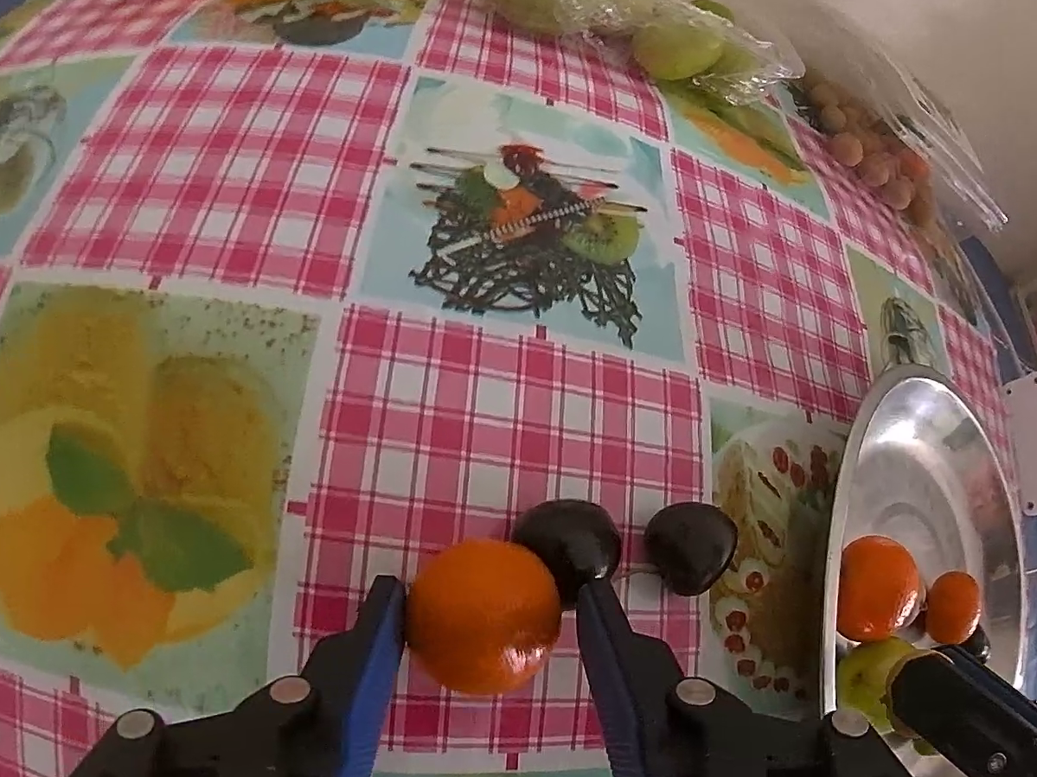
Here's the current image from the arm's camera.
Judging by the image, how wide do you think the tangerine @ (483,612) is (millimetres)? 36mm
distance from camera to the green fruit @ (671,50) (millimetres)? 211mm
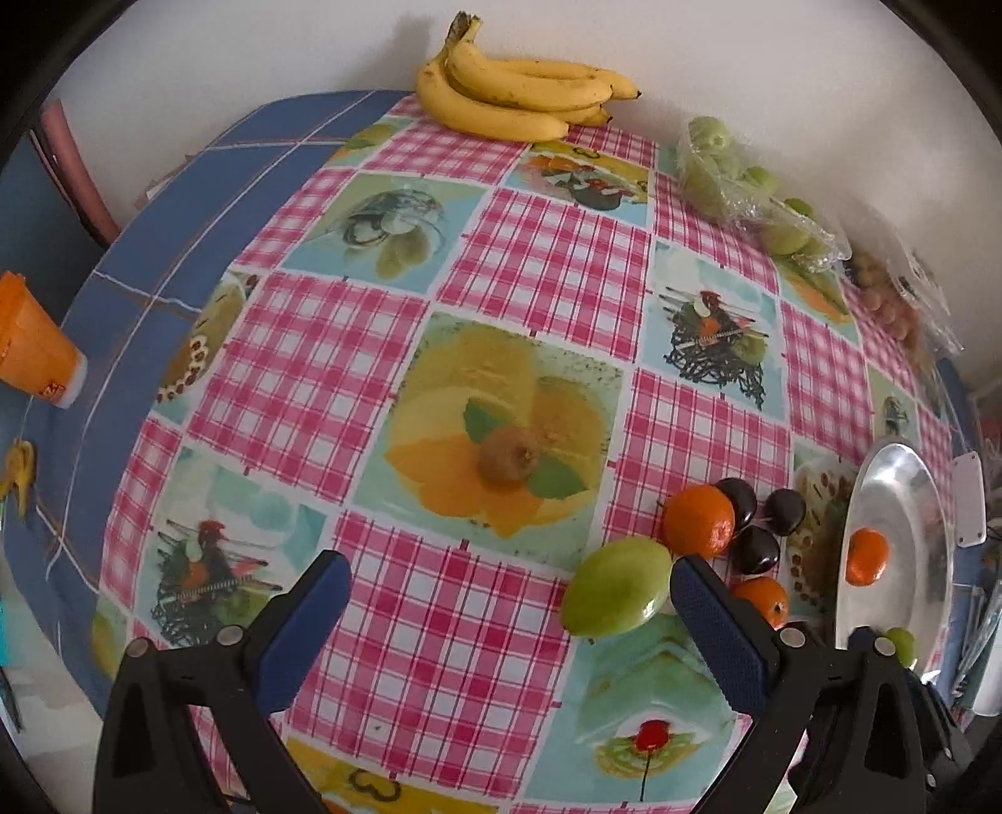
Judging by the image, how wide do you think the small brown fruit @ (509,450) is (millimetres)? 25mm
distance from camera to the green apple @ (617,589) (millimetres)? 139mm
